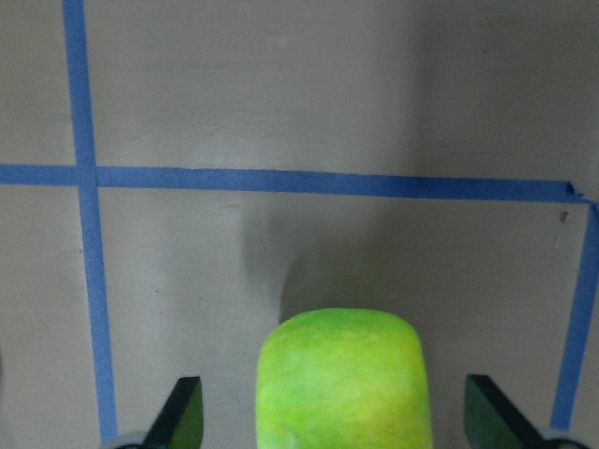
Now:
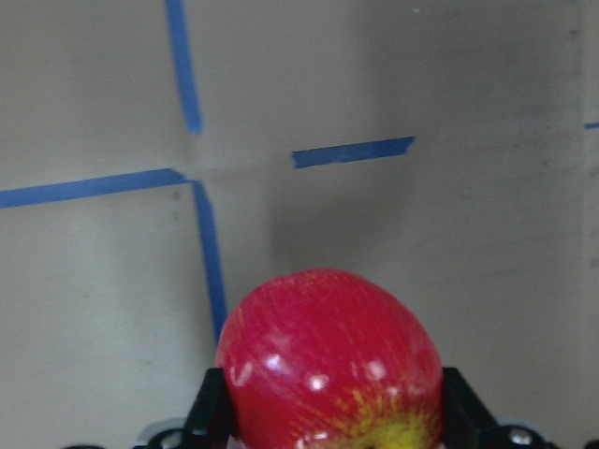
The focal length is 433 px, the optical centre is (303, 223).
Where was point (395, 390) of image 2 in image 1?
out of view
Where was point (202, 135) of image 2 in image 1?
out of view
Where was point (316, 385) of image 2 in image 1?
out of view
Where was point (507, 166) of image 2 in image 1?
out of view
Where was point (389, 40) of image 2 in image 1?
out of view
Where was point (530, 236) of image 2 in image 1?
out of view
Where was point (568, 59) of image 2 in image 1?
out of view
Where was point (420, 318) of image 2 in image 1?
out of view
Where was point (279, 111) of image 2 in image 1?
out of view
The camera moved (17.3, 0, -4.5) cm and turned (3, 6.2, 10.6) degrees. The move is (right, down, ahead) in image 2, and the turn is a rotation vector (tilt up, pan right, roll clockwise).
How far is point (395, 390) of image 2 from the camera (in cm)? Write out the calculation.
In image 1: out of view, so can't triangulate
Depth by eye ~ 12.7 cm
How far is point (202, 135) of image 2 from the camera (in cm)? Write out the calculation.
In image 1: out of view, so can't triangulate
Depth by eye ~ 25.0 cm
